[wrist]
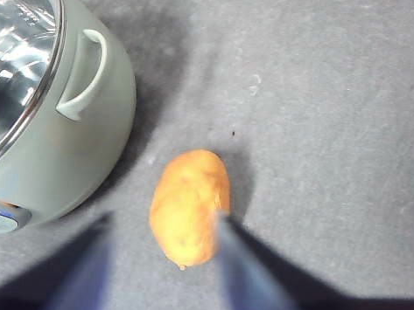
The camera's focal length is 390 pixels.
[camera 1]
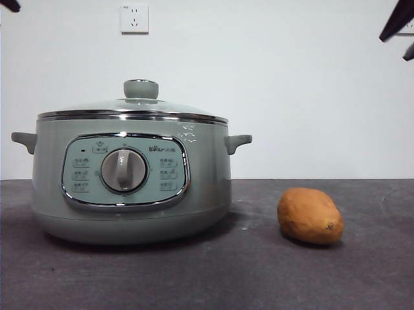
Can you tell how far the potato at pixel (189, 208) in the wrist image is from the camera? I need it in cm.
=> 29.3
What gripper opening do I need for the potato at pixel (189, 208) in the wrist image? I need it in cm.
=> 5.4
